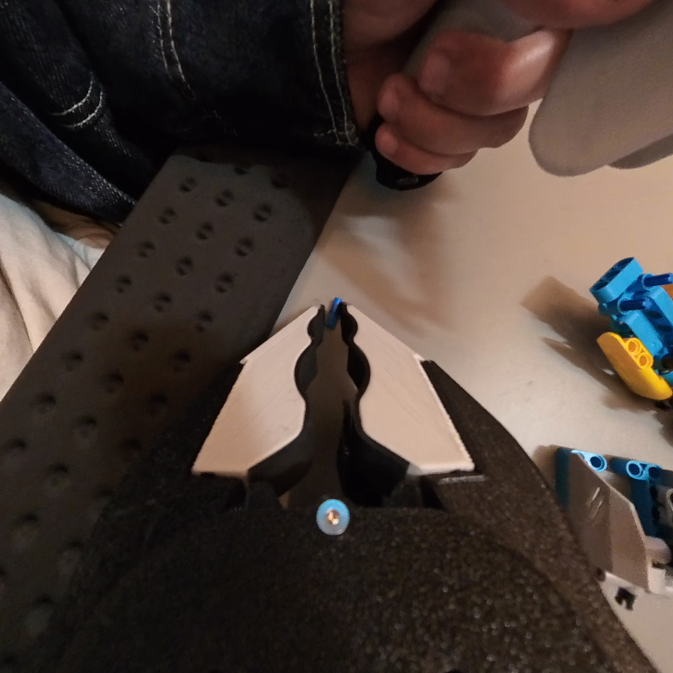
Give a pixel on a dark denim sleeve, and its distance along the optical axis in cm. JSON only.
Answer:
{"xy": [182, 73], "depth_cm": 12.0}

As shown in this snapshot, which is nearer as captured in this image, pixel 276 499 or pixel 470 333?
pixel 276 499

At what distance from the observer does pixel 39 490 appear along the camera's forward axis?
0.399 ft

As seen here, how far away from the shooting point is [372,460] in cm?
7.0

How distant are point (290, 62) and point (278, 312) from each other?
0.338ft

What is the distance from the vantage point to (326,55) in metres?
0.101

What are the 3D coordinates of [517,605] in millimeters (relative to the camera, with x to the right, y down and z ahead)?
(27, 39, 41)

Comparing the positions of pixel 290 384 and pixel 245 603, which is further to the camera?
pixel 290 384

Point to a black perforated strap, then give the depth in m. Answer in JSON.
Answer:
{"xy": [175, 291], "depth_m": 0.142}

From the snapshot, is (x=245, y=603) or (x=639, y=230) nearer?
(x=245, y=603)

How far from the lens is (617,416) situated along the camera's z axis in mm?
135

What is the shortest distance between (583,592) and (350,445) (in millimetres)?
100

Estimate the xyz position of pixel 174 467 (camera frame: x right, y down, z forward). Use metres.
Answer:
(-0.037, 0.030, 0.064)

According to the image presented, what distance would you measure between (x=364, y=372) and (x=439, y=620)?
0.206 ft

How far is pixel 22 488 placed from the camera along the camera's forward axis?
0.122 metres

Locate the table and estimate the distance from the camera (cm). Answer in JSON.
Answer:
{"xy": [455, 277], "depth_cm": 15.7}

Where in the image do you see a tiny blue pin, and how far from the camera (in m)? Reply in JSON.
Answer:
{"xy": [333, 316], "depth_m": 0.153}

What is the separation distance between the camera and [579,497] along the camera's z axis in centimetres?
11.6

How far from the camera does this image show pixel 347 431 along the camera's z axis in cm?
14.1

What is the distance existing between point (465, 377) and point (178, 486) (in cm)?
13.1

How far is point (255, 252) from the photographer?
0.486 feet
